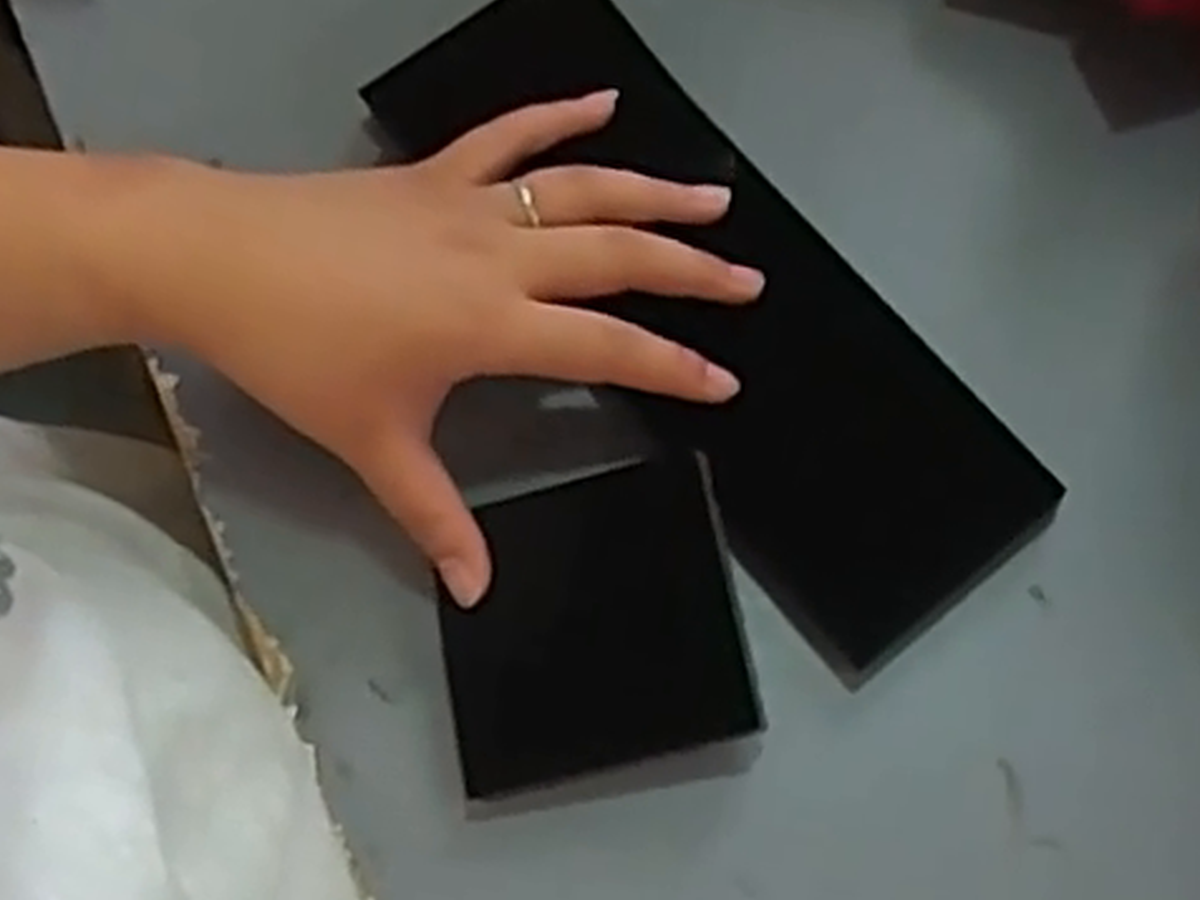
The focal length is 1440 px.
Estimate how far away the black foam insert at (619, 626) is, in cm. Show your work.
Opposite edges: (442, 659), (734, 589)
Physical size: about 8.7 cm
Size in the image = sqrt((734 - 442)^2 + (659 - 589)^2) = 300 px
Distance from the camera = focal length * physical size / size in the image = 1440 * 8.7 / 300 = 41.8 cm
